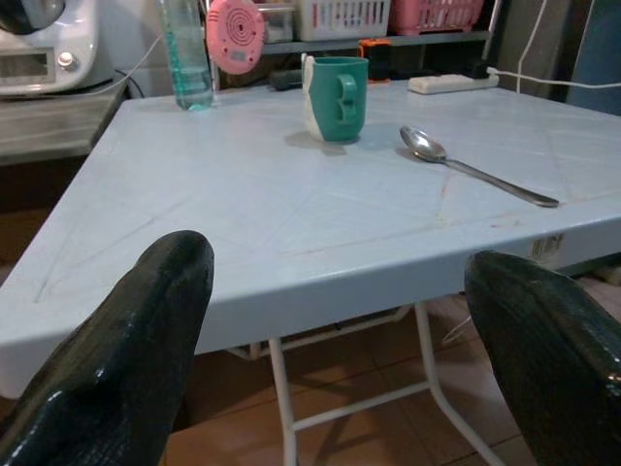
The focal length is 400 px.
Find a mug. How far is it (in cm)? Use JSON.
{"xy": [335, 80], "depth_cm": 43.8}
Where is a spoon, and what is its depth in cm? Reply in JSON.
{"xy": [421, 145], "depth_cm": 42.8}
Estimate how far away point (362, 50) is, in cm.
84.9
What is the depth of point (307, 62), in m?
0.451
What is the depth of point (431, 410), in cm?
93.3
